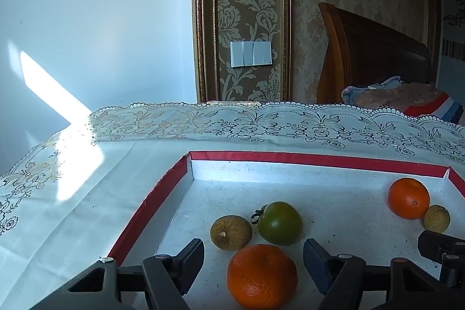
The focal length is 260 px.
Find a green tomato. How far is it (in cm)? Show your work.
Location: (280, 222)
Edge pixels: (257, 224), (302, 221)
Size in pixels = √((302 - 257)² + (224 - 221)²) = 45 px
Actual size ≈ 3.4 cm
Depth = focal length · actual size / size in pixels = 260 · 3.4 / 45 = 19.6 cm
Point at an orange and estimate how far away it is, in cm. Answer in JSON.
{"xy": [261, 274], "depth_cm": 13.8}
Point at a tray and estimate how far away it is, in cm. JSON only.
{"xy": [338, 194], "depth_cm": 25.6}
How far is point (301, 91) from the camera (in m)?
1.11
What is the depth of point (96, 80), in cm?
61.9
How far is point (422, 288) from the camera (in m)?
0.07
